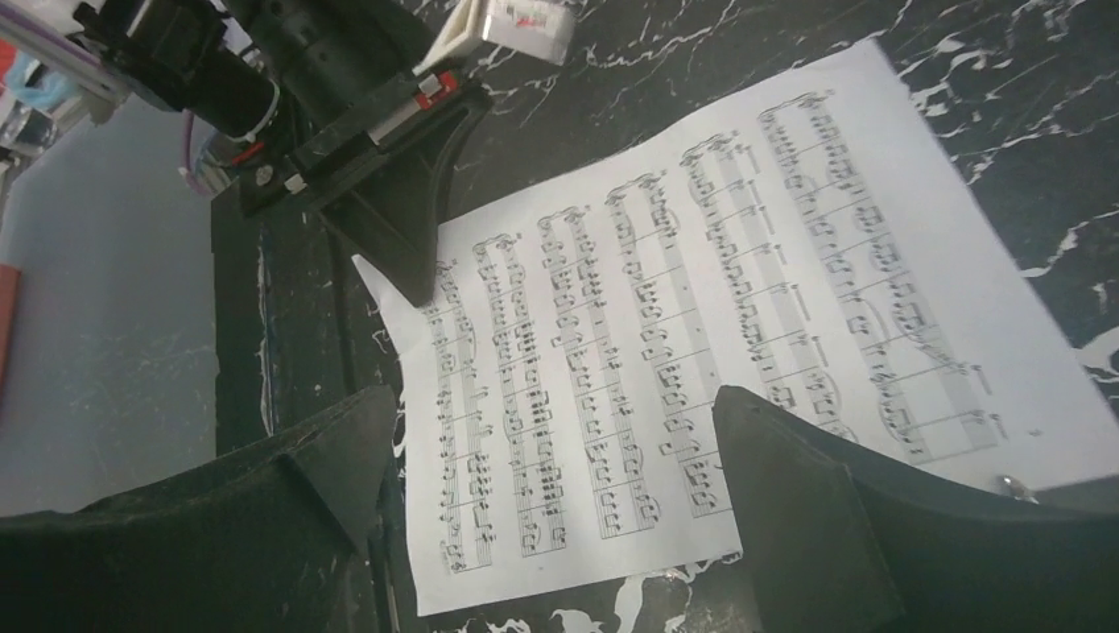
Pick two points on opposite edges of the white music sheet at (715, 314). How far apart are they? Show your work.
Actual span ≈ 29.7 cm
Edges: (405, 380), (1006, 254)
Span in pixels = √((1006 − 405)² + (380 − 254)²) = 614 px
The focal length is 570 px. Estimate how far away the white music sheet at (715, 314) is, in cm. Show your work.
Depth = focal length × actual span / span in pixels = 570 × 29.7 / 614 = 27.6 cm
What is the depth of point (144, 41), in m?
0.393
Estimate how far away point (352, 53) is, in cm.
26.4
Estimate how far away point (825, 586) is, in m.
0.089
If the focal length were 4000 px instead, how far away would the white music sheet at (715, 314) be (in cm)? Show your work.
Depth = focal length × actual span / span in pixels = 4000 × 29.7 / 614 = 193.5 cm
